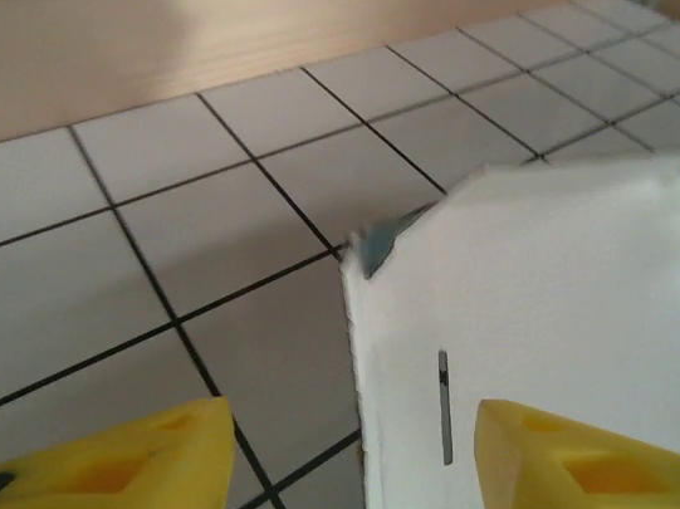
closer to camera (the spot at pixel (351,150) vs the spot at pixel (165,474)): the spot at pixel (165,474)
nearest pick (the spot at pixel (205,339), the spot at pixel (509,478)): the spot at pixel (509,478)
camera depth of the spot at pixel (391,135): 0.390 meters
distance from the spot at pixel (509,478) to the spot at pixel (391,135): 0.340 meters
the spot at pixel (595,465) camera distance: 0.071 meters
